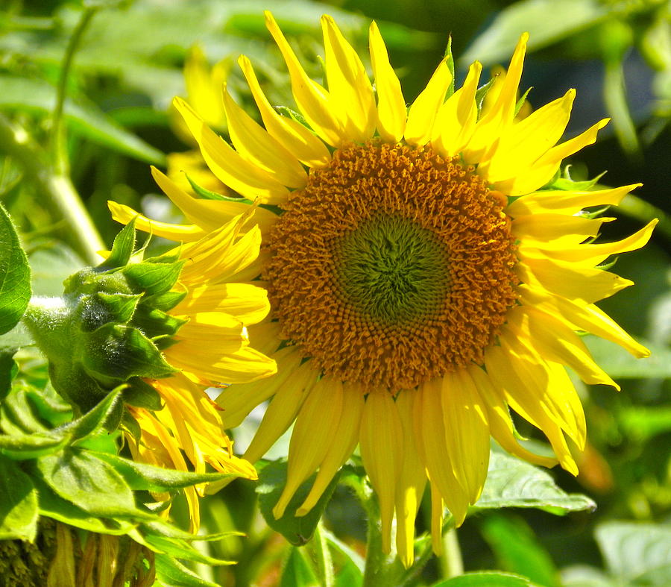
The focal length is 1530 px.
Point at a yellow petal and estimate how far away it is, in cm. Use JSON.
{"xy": [408, 480], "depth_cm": 53.0}
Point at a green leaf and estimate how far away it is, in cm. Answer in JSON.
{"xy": [157, 475], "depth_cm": 46.0}
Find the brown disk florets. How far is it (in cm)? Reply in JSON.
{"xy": [391, 267], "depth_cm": 55.0}
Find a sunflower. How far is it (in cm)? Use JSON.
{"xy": [410, 277], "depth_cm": 54.9}
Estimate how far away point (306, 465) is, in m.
0.533
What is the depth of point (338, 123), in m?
0.528
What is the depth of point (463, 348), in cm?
54.2
